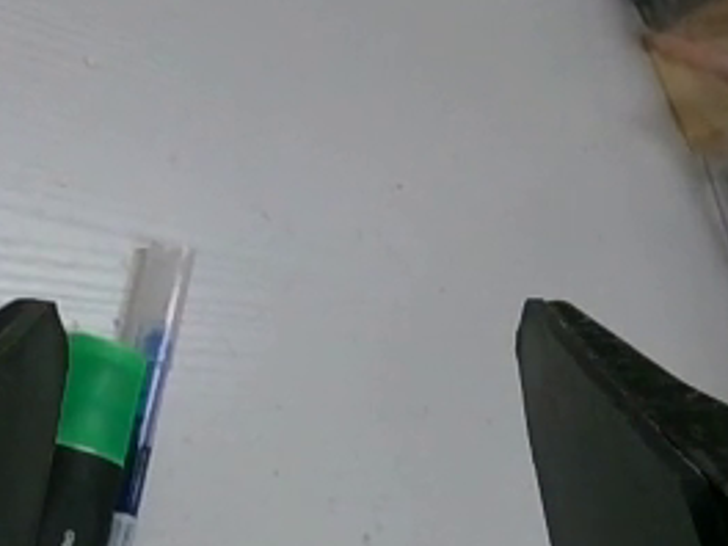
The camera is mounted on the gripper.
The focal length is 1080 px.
est. distance the green-and-black highlighter near (70, 492) to pixel (263, 235): 0.120 meters.
closest to lens, the green-and-black highlighter near (70, 492) or pixel (478, 398): The green-and-black highlighter near (70, 492).
nearest pick (pixel (486, 478), pixel (665, 326)): Pixel (486, 478).
measured depth of pixel (307, 208): 0.379 meters.
range pixel (665, 326) to pixel (478, 398): 0.153 meters.
pixel (602, 103) camera range: 0.551 meters.
measured depth of pixel (268, 288): 0.355 meters.
